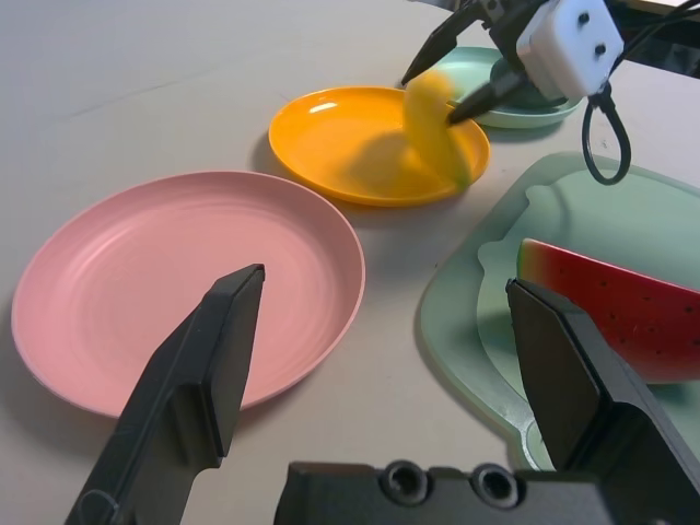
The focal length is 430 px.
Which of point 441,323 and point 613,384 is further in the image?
point 441,323

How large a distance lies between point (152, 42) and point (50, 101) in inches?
7.26

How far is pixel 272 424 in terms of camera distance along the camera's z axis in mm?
209

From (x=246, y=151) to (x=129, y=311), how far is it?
194 mm

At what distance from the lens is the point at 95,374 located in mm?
217

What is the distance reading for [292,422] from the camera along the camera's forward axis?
21.0 centimetres

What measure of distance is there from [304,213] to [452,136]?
5.24 inches

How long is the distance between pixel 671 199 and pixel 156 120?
18.84 inches

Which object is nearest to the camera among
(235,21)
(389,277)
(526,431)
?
(526,431)

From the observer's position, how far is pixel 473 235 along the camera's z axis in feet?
1.035

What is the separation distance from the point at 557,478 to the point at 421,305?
0.675 ft

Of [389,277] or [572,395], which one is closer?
[572,395]

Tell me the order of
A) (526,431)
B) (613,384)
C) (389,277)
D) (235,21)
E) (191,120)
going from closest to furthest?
(613,384)
(526,431)
(389,277)
(191,120)
(235,21)

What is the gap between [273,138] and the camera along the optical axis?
0.369 meters

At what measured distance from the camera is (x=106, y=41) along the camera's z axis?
0.573m

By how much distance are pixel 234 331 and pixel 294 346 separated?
0.466 ft

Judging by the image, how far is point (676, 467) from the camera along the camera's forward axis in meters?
0.067

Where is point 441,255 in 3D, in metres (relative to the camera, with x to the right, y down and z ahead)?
(0.064, -0.007, 0.301)

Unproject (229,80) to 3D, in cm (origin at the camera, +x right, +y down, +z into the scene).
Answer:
(-13.9, -21.4, 49.6)

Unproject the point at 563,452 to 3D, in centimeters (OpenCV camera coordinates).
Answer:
(4.5, 3.9, 8.9)

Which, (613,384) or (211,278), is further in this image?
(211,278)

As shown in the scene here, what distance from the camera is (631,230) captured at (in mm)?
334

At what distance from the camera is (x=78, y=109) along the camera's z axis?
0.440 m
